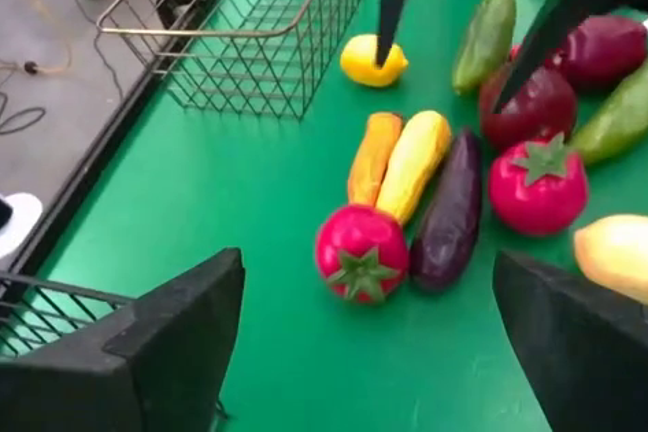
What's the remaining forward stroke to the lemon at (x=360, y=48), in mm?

The approach depth from the fingertips to the lemon at (x=360, y=48) is about 379 millimetres.

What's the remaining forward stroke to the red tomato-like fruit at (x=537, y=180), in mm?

The approach depth from the fingertips to the red tomato-like fruit at (x=537, y=180) is about 190 millimetres.

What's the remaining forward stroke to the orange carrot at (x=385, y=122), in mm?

The approach depth from the fingertips to the orange carrot at (x=385, y=122) is about 304 millimetres.

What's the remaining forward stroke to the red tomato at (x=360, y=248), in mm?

The approach depth from the fingertips to the red tomato at (x=360, y=248) is about 170 millimetres.

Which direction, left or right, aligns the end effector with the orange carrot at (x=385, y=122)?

With the gripper as reference, the orange carrot at (x=385, y=122) sits to the right.

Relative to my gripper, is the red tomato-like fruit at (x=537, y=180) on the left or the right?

To reach the red tomato-like fruit at (x=537, y=180), the hand has to go right.

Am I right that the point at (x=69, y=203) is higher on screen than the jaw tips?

Yes.

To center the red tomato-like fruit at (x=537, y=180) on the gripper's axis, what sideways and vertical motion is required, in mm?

In the end effector's frame, pointing the fingers straight at the red tomato-like fruit at (x=537, y=180) calls for a shift of 131 millimetres to the right and 42 millimetres down.

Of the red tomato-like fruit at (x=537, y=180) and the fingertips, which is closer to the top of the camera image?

The red tomato-like fruit at (x=537, y=180) is closer to the top edge than the fingertips.

